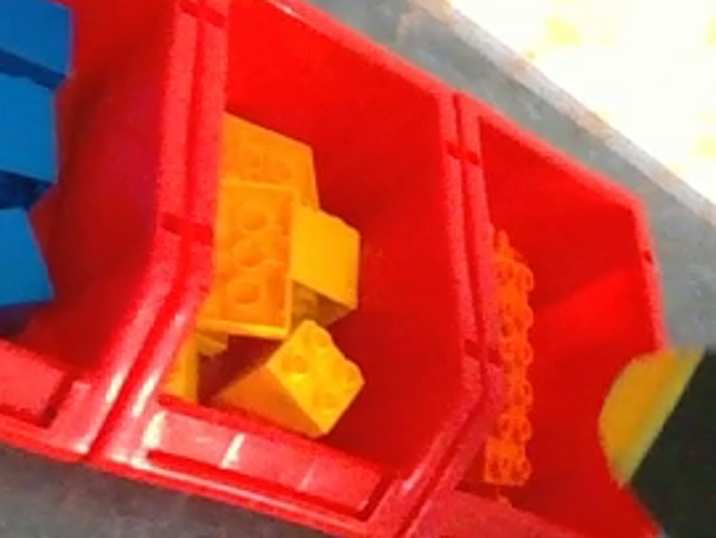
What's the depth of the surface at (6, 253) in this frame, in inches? 12.2 inches or so.
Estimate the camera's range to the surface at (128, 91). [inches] Depth: 13.8 inches.
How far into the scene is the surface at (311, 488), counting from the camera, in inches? It's about 13.6 inches away.
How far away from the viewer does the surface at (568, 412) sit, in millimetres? That's 475 millimetres.
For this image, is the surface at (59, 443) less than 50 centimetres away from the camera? Yes.
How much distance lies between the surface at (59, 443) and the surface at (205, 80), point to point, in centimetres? It's about 12.4 centimetres.
